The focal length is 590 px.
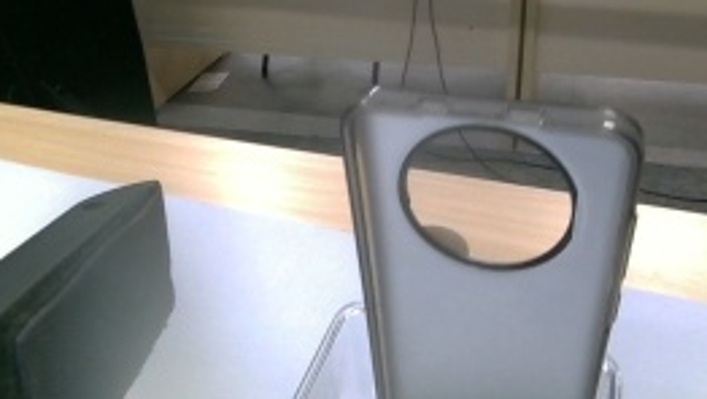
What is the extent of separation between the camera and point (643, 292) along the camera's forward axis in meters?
0.305

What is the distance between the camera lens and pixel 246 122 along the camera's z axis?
1913 mm

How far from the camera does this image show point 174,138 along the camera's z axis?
522 millimetres

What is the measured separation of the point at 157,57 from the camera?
6.528 feet

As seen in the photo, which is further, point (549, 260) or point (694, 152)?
point (694, 152)

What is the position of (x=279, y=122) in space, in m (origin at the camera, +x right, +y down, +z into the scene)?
(-0.234, -0.249, 1.891)

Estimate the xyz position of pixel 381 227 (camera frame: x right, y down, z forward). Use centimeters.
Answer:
(0.9, 0.9, 18.8)

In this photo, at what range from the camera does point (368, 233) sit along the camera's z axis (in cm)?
19.2

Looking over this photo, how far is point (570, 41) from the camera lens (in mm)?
1342

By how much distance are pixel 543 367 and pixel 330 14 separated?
141.0 cm

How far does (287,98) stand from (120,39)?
73.3cm

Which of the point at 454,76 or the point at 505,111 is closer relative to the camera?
the point at 505,111

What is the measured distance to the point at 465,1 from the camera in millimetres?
1359

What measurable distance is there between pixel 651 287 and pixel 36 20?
1.445 metres

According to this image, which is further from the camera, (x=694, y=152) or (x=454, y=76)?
(x=454, y=76)

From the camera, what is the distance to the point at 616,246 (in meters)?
0.161

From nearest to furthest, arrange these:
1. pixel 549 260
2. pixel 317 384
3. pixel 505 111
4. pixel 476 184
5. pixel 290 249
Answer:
pixel 505 111 < pixel 549 260 < pixel 317 384 < pixel 290 249 < pixel 476 184

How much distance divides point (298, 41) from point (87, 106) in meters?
0.561

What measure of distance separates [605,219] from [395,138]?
0.062 m

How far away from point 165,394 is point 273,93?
5.967 ft

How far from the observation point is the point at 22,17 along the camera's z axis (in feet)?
4.494

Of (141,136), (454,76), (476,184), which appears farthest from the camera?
(454,76)

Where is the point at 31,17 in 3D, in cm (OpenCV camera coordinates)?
(-73.6, -41.9, 136.4)
